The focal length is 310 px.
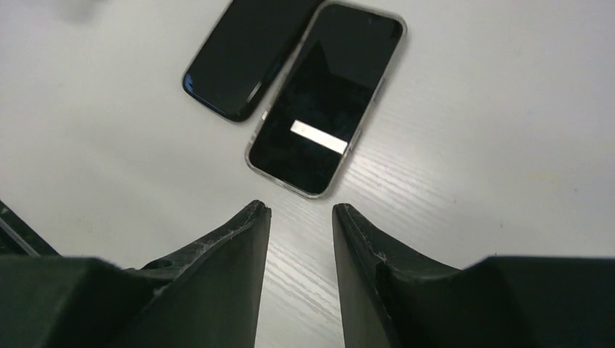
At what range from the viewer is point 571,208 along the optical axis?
7.49 inches

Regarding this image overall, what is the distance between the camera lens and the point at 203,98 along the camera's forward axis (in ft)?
0.870

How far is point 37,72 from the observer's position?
343mm

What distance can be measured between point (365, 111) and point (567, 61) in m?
0.135

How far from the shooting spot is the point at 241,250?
0.089 m

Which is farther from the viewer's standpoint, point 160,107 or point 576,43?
point 160,107

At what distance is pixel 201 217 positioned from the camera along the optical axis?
25.6 centimetres

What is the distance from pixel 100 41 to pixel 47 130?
0.108 meters

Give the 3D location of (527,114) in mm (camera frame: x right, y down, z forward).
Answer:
(148, -38, 206)

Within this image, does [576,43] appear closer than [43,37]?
Yes

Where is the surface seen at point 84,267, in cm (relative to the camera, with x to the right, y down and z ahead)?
(-2.3, 1.0, 3.3)

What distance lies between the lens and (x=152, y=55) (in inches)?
11.90

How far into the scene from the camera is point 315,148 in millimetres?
233

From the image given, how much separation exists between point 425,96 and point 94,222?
304 mm

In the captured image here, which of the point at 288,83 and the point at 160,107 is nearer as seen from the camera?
the point at 288,83

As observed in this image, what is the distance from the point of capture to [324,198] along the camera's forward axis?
232 mm

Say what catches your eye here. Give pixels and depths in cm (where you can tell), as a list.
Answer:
- dark phone (242,58): 26.2 cm
- clear-cased phone (325,94)
